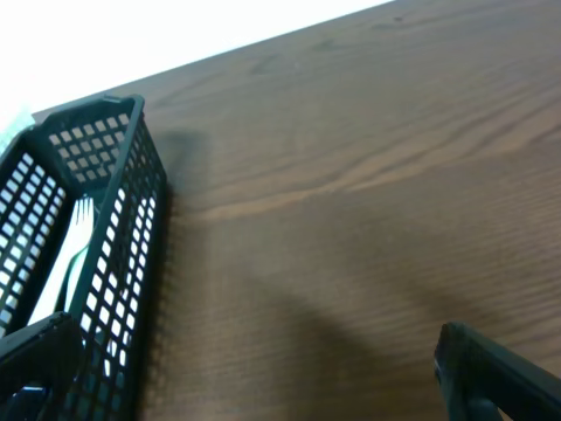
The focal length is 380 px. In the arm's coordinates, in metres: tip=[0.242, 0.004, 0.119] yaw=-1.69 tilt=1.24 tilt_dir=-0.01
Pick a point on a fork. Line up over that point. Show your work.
Fork: at (78, 234)
Spot straight below the gripper: below the picture
Error right in the picture: about -0.197 m
Error up in the picture: about 0.177 m
Picture right, in the arm's axes = (cos(yaw), sin(yaw)) = (cos(-1.69), sin(-1.69)) = (-0.119, -0.993)
Picture up, in the arm's axes = (-sin(yaw), cos(yaw)) = (0.993, -0.119)
Move = error right * picture right + error up * picture up = -0.197 * (-0.119, -0.993) + 0.177 * (0.993, -0.119) = (0.199, 0.175) m
Goal = tip + move = (0.242, 0.004) + (0.199, 0.175) = (0.441, 0.179) m
Distance to move = sqrt(0.199^2 + 0.175^2) = 0.265 m
Lined up before moving (within 0.02 m)? 0.265 >= 0.02, so no
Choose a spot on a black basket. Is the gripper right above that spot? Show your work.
Black basket: at (87, 153)
Spot straight below the gripper: below the picture
Error right in the picture: about -0.194 m
Error up in the picture: about 0.251 m
Picture right, in the arm's axes = (cos(yaw), sin(yaw)) = (cos(-1.69), sin(-1.69)) = (-0.119, -0.993)
Picture up, in the arm's axes = (-sin(yaw), cos(yaw)) = (0.993, -0.119)
Move = error right * picture right + error up * picture up = -0.194 * (-0.119, -0.993) + 0.251 * (0.993, -0.119) = (0.272, 0.163) m
Goal = tip + move = (0.242, 0.004) + (0.272, 0.163) = (0.514, 0.167) m
Distance to move = sqrt(0.272^2 + 0.163^2) = 0.317 m
Lined up (within 0.02 m)? 0.317 >= 0.02, so no
